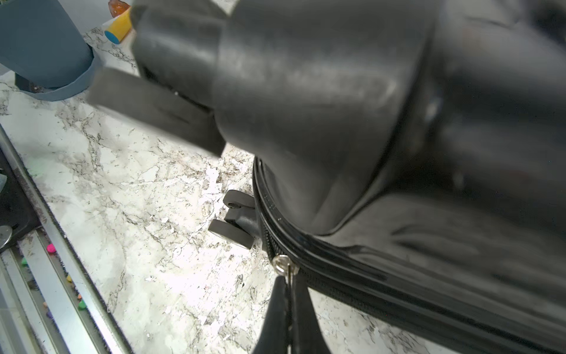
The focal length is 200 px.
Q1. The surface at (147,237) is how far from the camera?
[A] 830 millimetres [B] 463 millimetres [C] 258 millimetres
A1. C

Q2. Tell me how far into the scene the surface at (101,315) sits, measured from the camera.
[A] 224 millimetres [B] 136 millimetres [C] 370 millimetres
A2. A

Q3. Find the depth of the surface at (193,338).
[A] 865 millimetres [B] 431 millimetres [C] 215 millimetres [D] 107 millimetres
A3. C

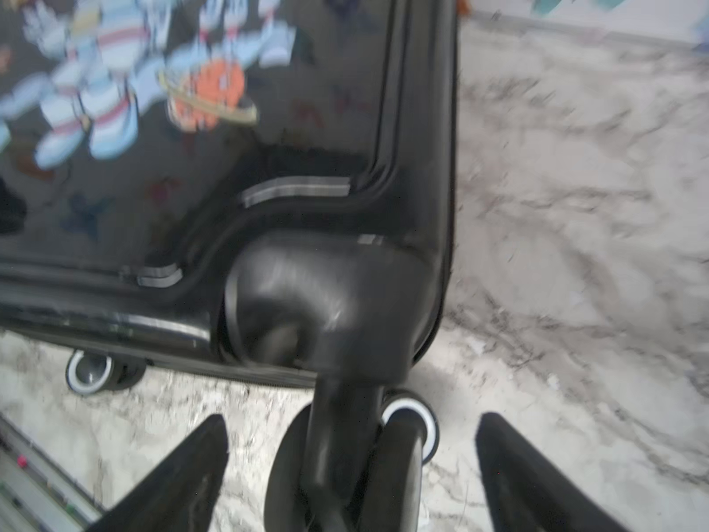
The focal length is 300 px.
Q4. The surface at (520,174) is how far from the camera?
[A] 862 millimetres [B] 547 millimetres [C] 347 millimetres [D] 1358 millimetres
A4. C

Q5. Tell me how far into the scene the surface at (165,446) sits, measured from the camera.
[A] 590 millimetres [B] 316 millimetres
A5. B

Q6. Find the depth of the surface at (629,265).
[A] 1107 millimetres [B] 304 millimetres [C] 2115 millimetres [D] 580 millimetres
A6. B

